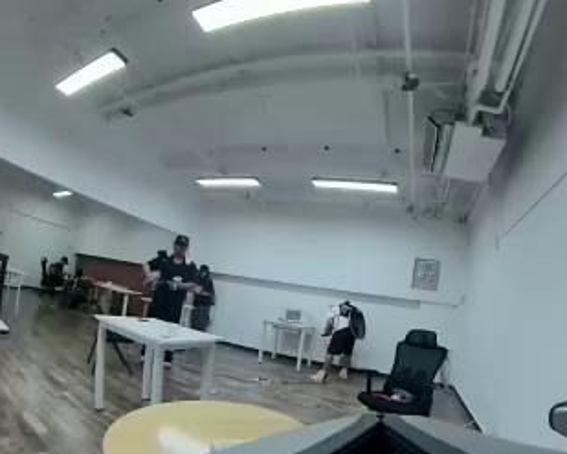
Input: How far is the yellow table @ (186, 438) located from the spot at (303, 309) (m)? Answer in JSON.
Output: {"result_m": 4.68}
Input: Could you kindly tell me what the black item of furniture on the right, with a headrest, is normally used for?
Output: Sitting on
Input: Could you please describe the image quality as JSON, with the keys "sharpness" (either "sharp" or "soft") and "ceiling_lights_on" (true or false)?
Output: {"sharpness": "soft", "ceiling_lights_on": true}
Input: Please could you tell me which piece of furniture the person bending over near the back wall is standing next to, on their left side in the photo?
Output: A white table
